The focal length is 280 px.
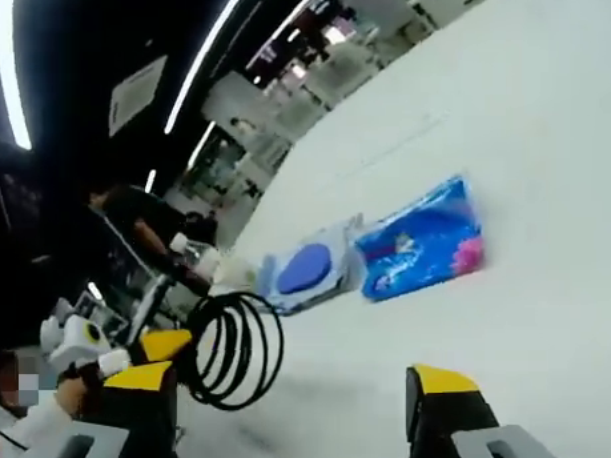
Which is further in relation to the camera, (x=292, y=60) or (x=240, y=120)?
(x=240, y=120)

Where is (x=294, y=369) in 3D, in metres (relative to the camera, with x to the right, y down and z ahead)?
(-0.010, 0.154, 0.281)

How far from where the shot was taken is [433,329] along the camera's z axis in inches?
7.31

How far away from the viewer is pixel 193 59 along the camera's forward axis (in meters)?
3.472

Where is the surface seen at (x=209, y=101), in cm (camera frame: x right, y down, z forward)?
(-182.0, -248.6, 484.1)

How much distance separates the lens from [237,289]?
445mm

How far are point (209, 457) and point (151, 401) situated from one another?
1.084 ft

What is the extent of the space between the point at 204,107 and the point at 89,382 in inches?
219.21

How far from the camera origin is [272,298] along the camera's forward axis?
0.409m

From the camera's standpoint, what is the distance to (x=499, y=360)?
0.420ft

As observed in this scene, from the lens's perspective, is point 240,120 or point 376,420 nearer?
point 376,420

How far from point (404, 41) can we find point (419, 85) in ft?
7.954

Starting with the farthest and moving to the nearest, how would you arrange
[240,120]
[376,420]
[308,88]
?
[240,120], [308,88], [376,420]

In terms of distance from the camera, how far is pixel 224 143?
4973 mm

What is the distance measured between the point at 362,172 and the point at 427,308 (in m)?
0.307

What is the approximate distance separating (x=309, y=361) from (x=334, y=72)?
2.769 m

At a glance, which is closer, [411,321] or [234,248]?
[411,321]

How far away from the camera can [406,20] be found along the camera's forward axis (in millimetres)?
1983

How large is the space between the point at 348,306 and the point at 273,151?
3.932m

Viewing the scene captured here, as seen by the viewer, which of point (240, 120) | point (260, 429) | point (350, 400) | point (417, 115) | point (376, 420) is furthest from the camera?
point (240, 120)

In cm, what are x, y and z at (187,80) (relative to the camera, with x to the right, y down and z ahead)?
(-185.9, -241.1, 378.3)

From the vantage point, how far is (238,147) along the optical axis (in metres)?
4.966

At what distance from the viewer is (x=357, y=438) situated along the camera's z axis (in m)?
0.166
